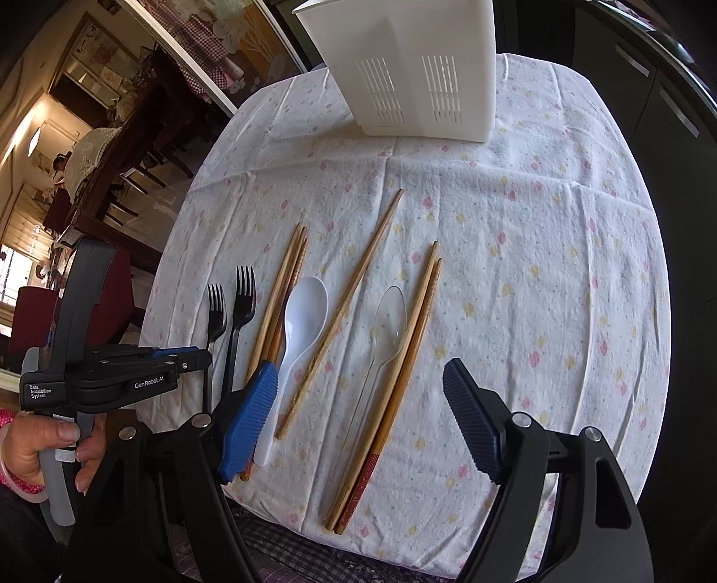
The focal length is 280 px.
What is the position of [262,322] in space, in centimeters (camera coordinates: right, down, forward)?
(-8.0, 2.2, 22.8)

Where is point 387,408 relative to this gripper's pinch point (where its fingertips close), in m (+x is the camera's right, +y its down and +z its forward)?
(0.021, 0.040, 0.048)

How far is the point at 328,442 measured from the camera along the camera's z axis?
186mm

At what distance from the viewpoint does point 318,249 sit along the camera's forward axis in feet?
0.777

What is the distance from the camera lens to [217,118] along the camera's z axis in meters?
1.643

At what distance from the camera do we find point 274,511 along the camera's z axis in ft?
0.586

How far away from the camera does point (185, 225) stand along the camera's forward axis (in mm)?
330

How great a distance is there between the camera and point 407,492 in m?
0.157

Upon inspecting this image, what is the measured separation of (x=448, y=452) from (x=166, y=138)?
220.9 centimetres

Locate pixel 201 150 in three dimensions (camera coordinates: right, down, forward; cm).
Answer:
(-132.6, -125.0, 185.5)

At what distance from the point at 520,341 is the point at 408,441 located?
0.338 feet

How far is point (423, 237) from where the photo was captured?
0.679ft

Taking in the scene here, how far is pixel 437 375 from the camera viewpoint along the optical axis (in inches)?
6.96

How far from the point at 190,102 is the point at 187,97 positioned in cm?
4.8

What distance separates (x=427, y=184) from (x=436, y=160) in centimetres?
2.7

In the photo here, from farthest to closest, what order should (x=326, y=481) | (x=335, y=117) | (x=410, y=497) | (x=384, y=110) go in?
(x=335, y=117), (x=384, y=110), (x=326, y=481), (x=410, y=497)

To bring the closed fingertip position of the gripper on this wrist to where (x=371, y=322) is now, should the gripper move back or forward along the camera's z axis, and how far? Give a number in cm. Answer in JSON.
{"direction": "forward", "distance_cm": 7.2}

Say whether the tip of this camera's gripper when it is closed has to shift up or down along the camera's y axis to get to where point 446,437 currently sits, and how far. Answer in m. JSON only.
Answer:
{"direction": "down", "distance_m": 0.058}

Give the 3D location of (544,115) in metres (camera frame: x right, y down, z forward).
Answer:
(0.203, -0.194, 0.197)

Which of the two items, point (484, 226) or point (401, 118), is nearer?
point (484, 226)

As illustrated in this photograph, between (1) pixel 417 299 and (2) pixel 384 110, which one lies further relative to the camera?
(2) pixel 384 110

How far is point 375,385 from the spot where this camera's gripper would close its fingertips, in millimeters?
64

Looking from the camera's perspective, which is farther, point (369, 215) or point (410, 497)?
point (369, 215)

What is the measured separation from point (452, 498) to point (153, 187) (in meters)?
3.123

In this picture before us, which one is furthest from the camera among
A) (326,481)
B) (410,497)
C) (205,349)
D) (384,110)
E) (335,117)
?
(335,117)

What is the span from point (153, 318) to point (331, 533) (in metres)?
0.332

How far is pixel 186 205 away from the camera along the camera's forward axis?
34.7cm
